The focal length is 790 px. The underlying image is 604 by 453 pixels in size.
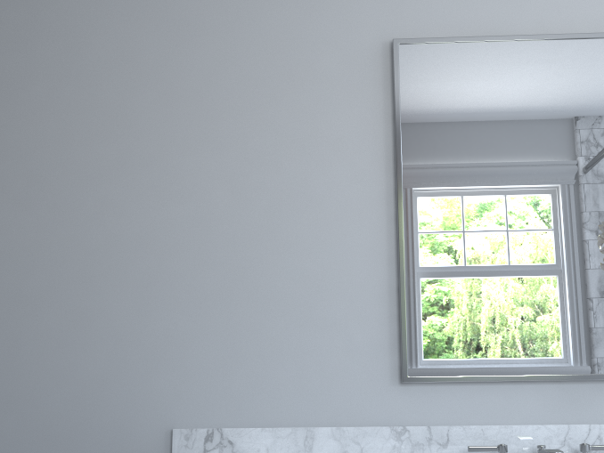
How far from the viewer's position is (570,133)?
2.18m

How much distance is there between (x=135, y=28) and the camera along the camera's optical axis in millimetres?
2382

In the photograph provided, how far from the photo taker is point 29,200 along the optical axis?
7.60 feet

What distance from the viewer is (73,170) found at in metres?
2.32

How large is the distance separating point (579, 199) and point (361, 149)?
2.05 ft

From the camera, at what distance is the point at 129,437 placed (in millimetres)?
2173

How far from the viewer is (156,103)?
7.66 feet

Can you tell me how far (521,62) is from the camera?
2.22 m

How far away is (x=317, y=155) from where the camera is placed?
2260 mm

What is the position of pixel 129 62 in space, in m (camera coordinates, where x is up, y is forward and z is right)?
(0.49, 2.36, -0.51)

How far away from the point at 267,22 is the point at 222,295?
2.69 feet

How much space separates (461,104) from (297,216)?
0.56 metres

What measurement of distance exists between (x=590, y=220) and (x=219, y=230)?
1030mm

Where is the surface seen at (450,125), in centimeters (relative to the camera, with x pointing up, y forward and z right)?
(29, 221, 42)

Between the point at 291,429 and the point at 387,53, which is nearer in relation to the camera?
the point at 291,429

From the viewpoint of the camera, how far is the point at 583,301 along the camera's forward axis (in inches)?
82.4

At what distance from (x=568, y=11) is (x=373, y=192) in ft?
2.59

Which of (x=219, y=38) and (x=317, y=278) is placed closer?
(x=317, y=278)

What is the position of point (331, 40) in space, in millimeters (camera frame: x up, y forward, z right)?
(550, 2319, 88)

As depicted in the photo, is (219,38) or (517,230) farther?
(219,38)

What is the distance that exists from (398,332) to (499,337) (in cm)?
27
